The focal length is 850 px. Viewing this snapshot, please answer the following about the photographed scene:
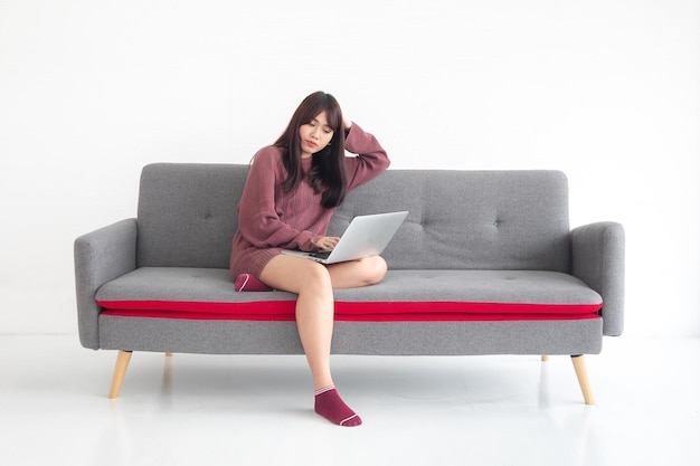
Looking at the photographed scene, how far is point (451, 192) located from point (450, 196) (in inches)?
0.6

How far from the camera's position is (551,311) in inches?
113

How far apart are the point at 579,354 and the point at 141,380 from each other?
1.63 metres

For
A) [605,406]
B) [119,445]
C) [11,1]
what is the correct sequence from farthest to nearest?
1. [11,1]
2. [605,406]
3. [119,445]

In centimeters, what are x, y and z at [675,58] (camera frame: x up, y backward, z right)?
(84, -411, 157)

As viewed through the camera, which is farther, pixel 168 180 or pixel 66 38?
pixel 66 38

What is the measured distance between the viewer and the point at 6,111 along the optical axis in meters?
4.13

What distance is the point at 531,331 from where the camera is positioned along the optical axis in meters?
2.87

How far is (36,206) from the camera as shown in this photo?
417 centimetres

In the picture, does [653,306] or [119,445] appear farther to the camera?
[653,306]

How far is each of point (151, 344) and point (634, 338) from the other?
8.06 ft

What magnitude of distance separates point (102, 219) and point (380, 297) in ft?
6.14

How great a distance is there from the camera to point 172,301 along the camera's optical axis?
9.46 feet

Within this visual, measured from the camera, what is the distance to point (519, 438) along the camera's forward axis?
8.48ft

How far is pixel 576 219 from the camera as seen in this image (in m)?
4.15

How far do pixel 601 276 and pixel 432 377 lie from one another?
80 cm

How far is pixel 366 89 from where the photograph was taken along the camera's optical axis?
13.4ft

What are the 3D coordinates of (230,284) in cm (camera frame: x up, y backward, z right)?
(-18, -304, -43)

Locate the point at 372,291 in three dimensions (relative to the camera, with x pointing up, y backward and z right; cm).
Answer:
(-20, -291, 8)

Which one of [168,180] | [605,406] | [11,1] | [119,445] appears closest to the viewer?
[119,445]

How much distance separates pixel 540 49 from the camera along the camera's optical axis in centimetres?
410

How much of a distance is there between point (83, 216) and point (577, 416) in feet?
8.39

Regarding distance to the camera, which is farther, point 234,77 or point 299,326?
point 234,77
